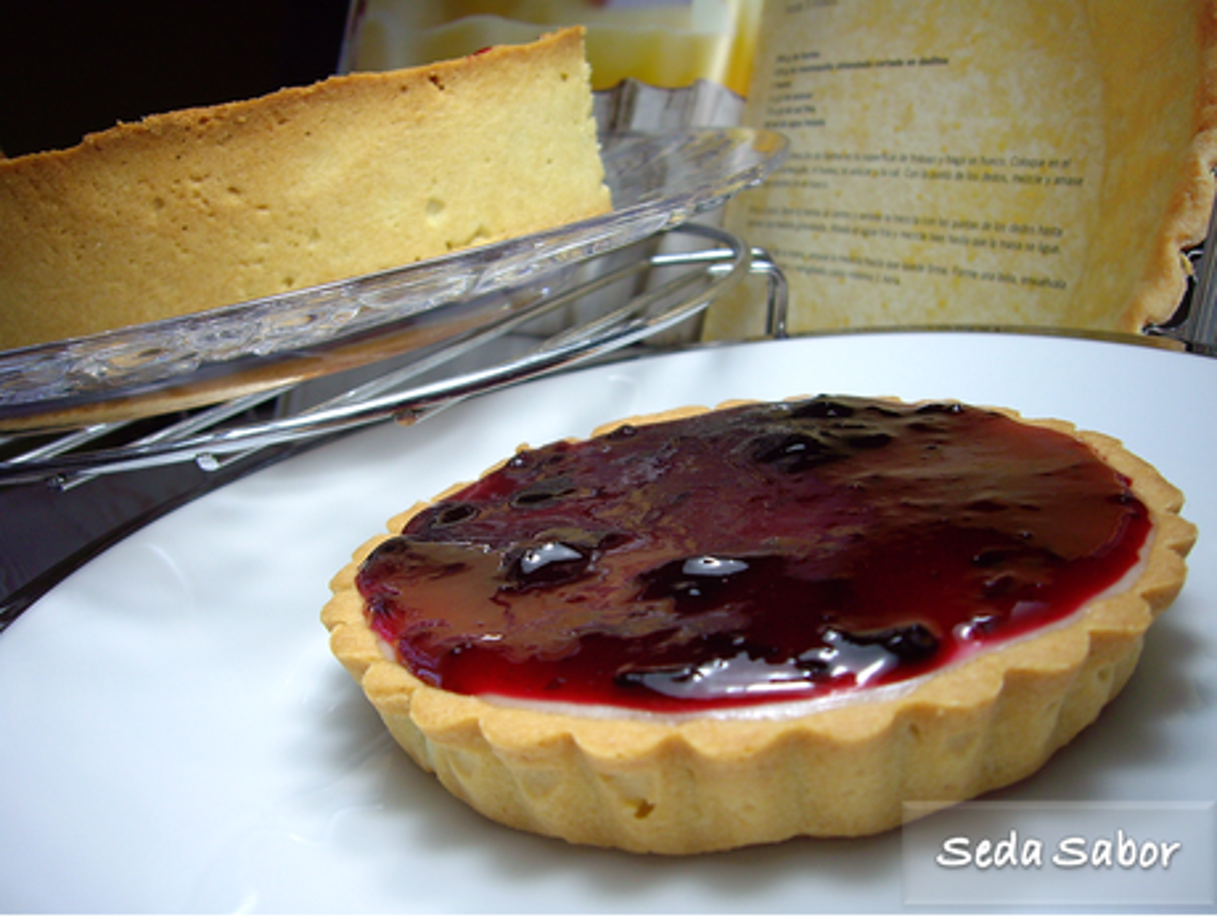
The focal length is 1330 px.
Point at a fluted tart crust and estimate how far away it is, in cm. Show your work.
Pixel: (776, 730)
Edge pixels: (387, 723), (1181, 588)
Span in pixels = √((1181 − 387)² + (723 − 588)²) = 805 px
True span ≈ 9.6 cm
Depth = focal length × true span / span in pixels = 1330 × 9.6 / 805 = 15.9 cm
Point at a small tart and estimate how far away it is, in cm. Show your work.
Pixel: (720, 643)
Edge pixels: (347, 667), (1181, 564)
Span in pixels = √((1181 − 347)² + (667 − 564)²) = 840 px
True span ≈ 10.6 cm
Depth = focal length × true span / span in pixels = 1330 × 10.6 / 840 = 16.8 cm
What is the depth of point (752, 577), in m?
0.17
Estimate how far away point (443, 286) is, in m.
0.22
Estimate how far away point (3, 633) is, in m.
0.20
